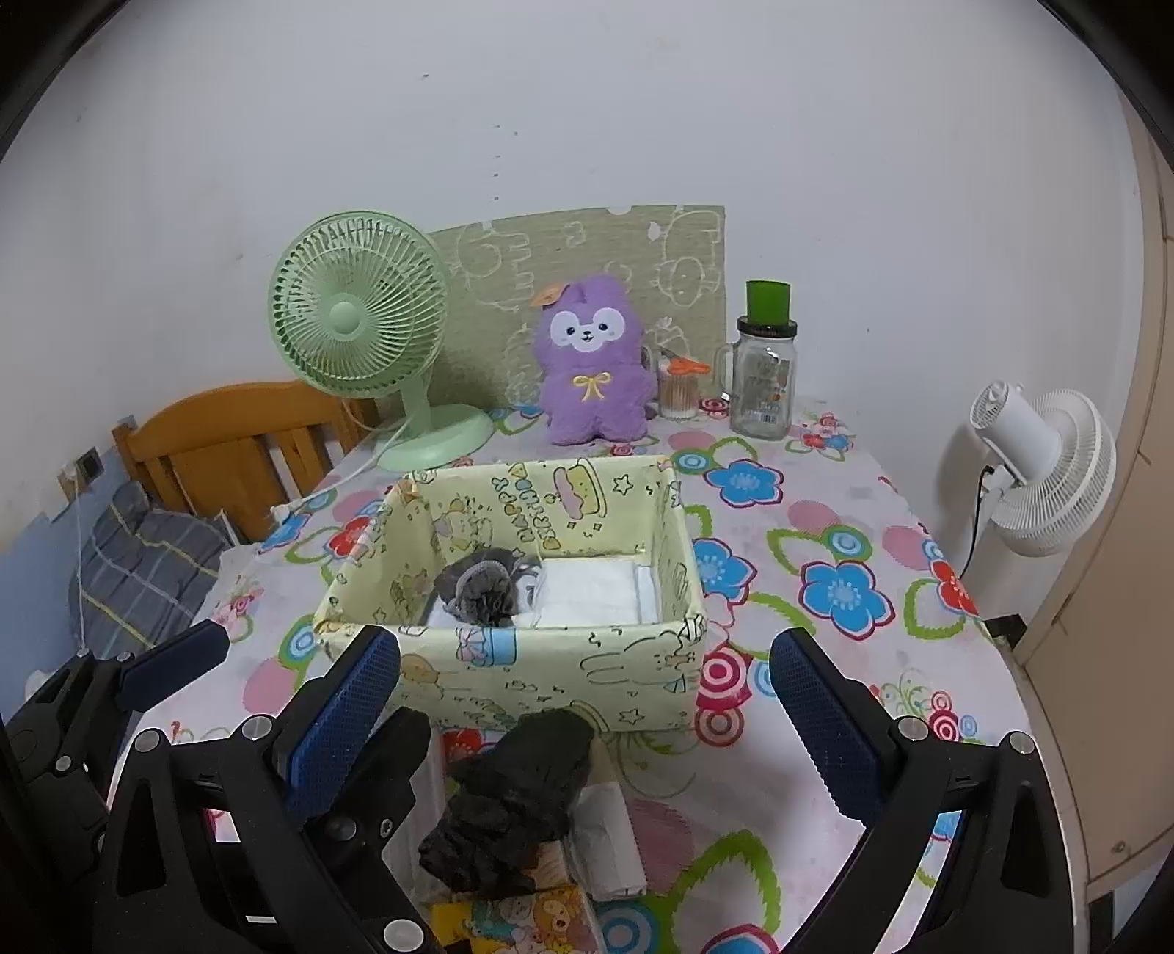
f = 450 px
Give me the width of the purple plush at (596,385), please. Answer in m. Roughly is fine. 0.12 m
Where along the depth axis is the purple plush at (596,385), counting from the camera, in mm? 511 mm
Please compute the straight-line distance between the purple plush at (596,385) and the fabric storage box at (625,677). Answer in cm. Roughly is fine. 38 cm
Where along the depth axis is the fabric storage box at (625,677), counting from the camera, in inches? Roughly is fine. 8 in
